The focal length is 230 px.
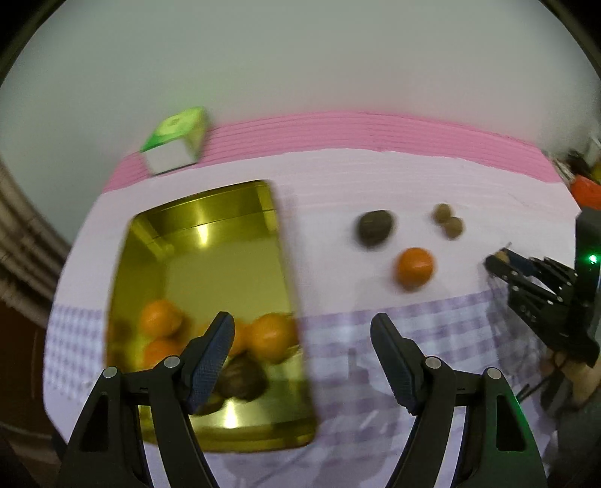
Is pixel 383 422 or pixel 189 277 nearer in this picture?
pixel 383 422

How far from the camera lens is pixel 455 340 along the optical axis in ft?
0.562

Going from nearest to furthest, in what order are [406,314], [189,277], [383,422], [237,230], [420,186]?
[383,422] < [406,314] < [189,277] < [237,230] < [420,186]

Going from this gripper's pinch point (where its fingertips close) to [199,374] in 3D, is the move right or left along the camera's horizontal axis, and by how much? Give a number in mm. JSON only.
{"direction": "left", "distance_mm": 36}

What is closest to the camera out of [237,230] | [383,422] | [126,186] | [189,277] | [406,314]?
[383,422]

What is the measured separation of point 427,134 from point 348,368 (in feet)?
1.407

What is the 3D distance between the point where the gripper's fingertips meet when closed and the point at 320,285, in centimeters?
8.5

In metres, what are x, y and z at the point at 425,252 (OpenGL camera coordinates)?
(0.115, 0.001, -0.193)

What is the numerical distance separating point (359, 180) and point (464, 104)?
0.389m

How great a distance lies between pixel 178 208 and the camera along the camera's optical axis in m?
0.230

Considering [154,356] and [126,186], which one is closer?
[154,356]

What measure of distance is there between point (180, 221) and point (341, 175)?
0.703 feet

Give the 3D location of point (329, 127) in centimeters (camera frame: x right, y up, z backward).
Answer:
(5.1, 22.7, -36.8)

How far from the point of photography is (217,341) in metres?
0.088

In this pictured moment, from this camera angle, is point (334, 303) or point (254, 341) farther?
point (334, 303)

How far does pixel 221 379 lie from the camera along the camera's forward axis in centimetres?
15.2

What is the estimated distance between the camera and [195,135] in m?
0.336

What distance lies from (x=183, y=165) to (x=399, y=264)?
1.192 ft

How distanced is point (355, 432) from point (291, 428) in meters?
0.052

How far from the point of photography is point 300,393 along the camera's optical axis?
0.530 feet

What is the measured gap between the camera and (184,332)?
0.192m

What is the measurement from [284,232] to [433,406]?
220 millimetres

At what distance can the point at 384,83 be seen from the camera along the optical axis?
0.340 meters

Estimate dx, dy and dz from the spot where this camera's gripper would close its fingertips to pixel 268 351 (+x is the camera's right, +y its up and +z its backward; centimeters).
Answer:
(-2.3, -3.6, -2.4)

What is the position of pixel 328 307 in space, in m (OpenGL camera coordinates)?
(0.024, -0.048, -0.201)

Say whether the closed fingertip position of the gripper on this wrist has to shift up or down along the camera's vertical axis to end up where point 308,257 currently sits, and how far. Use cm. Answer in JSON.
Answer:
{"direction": "up", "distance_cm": 3.1}

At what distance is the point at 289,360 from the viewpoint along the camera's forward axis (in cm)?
17.7
